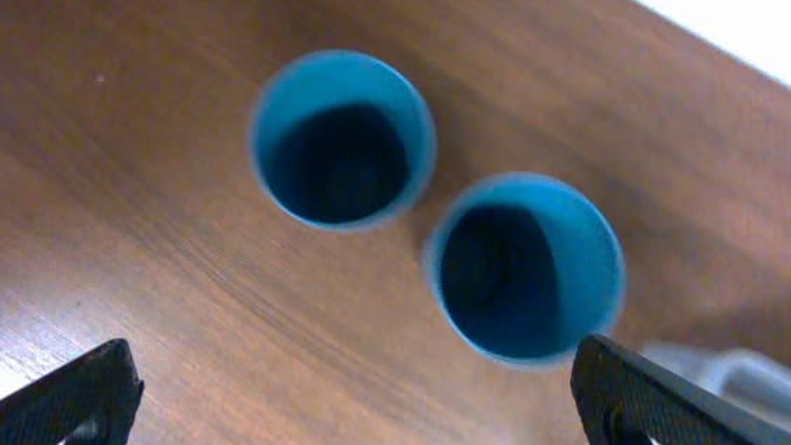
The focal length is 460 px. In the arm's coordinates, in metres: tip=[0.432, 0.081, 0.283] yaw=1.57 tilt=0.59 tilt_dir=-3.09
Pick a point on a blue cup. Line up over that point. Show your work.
Blue cup: at (341, 134)
Spot straight below the gripper: (368, 286)
Error right in the image ≈ -0.022 m
Error up in the image ≈ 0.117 m
Image right, in the arm's axes = (cos(yaw), sin(yaw)) = (cos(1.57), sin(1.57)) = (0.001, 1.000)
Image up, in the arm's axes = (-sin(yaw), cos(yaw)) = (-1.000, 0.001)
Move = error right · image right + error up · image up = -0.022 · (0.001, 1.000) + 0.117 · (-1.000, 0.001) = (-0.117, -0.022) m
New position = tip + move = (0.432, 0.081) + (-0.117, -0.022) = (0.315, 0.059) m
Length of the move = √((-0.117)² + (-0.022)²) = 0.119 m
Lined up before moving (within 0.02 m)? 0.119 ≥ 0.02, so no
